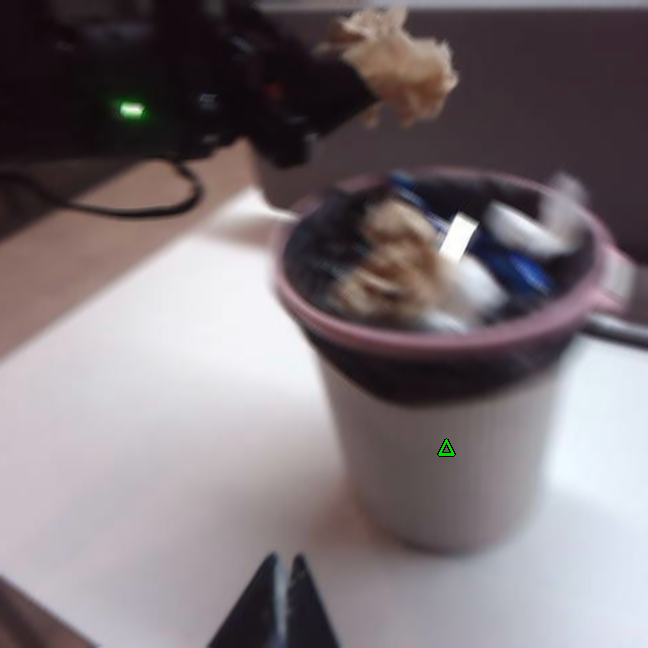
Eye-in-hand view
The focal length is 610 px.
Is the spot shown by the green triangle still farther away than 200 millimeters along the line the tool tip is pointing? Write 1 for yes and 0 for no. 1
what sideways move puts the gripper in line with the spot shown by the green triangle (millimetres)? Something like 82 millimeters right.
